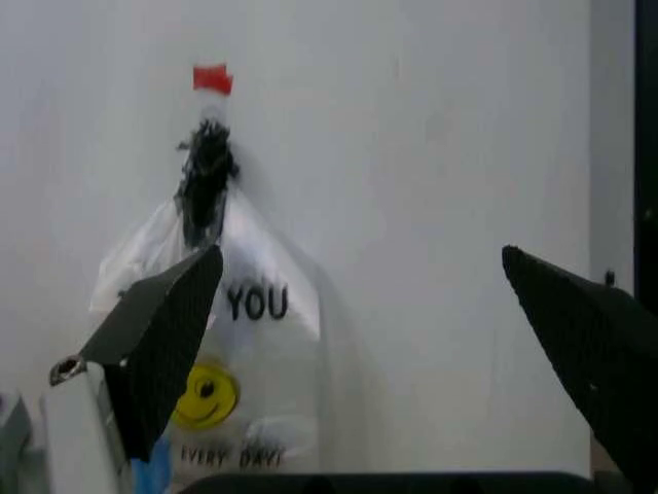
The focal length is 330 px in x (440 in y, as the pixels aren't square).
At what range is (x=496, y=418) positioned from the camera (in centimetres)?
42.5

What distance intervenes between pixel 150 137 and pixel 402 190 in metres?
0.365

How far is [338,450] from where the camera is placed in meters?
0.443

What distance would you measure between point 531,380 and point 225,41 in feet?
1.756

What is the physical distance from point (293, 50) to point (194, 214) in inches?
8.48

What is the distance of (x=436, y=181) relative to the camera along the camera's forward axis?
43.8 cm

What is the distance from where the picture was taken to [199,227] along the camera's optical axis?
0.439 metres

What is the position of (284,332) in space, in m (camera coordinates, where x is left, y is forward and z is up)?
(0.050, 0.403, -0.074)

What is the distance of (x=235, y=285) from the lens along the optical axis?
1.391 ft

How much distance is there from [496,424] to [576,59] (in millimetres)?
365

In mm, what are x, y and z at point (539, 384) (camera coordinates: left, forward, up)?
(-272, 421, -127)

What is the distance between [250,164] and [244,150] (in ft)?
0.056

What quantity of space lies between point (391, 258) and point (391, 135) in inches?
4.86

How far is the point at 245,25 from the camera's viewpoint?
46.9 cm

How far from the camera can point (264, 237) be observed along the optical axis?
1.403 ft

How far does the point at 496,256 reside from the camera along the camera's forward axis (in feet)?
1.405

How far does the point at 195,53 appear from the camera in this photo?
47.7 centimetres

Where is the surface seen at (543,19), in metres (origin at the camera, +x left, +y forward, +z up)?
(-0.281, 0.425, 0.224)
